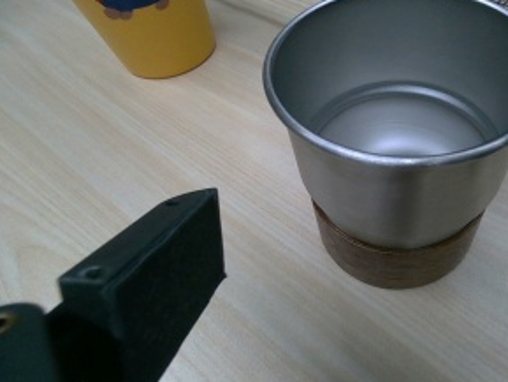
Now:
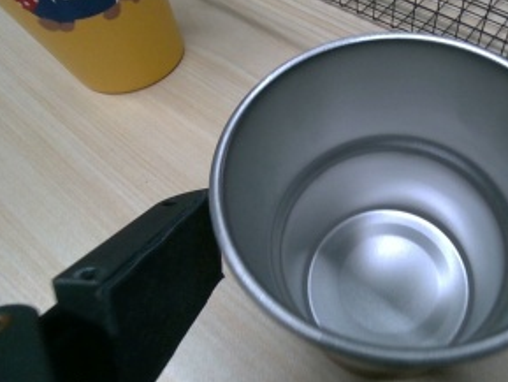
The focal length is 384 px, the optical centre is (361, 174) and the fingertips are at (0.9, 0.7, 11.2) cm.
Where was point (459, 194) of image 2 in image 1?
[454, 124]
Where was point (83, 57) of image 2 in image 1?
[135, 43]
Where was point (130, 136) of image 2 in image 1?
[171, 110]
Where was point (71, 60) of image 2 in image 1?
[124, 47]
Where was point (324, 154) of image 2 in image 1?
[342, 89]
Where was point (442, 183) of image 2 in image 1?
[439, 117]
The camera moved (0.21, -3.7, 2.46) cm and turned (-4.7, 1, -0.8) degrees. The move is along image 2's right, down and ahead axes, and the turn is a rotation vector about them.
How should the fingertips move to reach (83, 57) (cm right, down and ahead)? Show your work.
In image 1: (135, 43)
Lens distortion: small
Corrected for the turn = (135, 43) rotated by (4.7, -1, 0.8) degrees = (120, 2)
Parallax in y = 2 - 57 = -55 px
Pixels from centre = 2 - 174 = -172 px
Depth = (focal length · move down - pixels from centre · move ahead) / parallax = (384 · (-3.7) - (-172) · 2.46) / (-55) = (-1420.8 - (-423.12)) / (-55) = -997.68 / (-55) = 18.1 cm
Right of the camera ≈ -13.3 cm
Down from the camera ≈ -5.6 cm
From the fingertips = (right, down, depth) - fingertips = (-13.3, -5.6, 18.1) - (0.9, 0.7, 11.2) = (-14.2, -6.3, 6.9) cm
Is that point where the fingertips would close? no
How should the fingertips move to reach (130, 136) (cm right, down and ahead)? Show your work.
In image 1: (171, 110)
Lens distortion: small
Corrected for the turn = (171, 110) rotated by (4.7, -1, 0.8) degrees = (160, 74)
Parallax in y = 74 - 136 = -62 px
Pixels from centre = 74 - 174 = -100 px
Depth = (focal length · move down - pixels from centre · move ahead) / parallax = (384 · (-3.7) - (-100) · 2.46) / (-62) = (-1420.8 - (-246)) / (-62) = -1174.8 / (-62) = 18.9 cm
Right of the camera = (x - centre x) · depth / focal length = (130 - 361) · 18.9 / 384 = -11.4 cm
Down from the camera = (y - centre y) · depth / focal length = (136 - 174) · 18.9 / 384 = -1.9 cm
From the fingertips = (right, down, depth) - fingertips = (-11.4, -1.9, 18.9) - (0.9, 0.7, 11.2) = (-12.3, -2.6, 7.7) cm
Is that point where the fingertips would close? no
